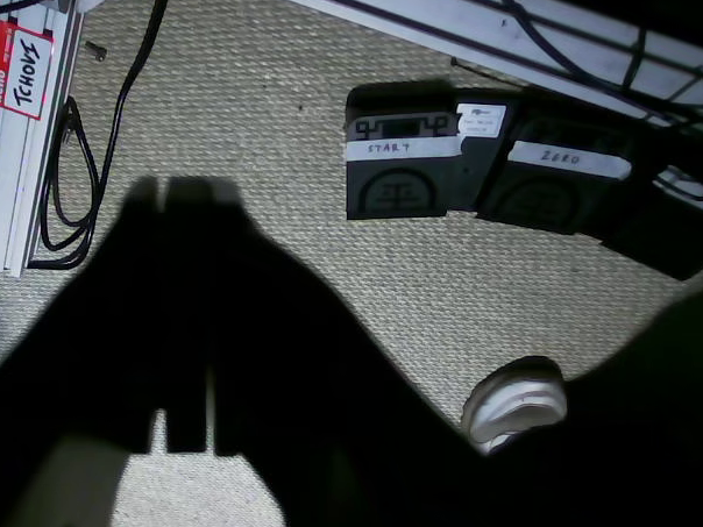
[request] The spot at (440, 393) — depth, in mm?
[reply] The spot at (440, 393) sits about 799 mm away.
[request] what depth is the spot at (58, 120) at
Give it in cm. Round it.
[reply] Maybe 53 cm.
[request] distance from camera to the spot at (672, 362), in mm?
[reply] The depth is 794 mm.
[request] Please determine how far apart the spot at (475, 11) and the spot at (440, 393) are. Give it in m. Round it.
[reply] Around 0.45 m.
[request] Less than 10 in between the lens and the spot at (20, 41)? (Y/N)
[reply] N
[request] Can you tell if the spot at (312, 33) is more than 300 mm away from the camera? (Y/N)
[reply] Y
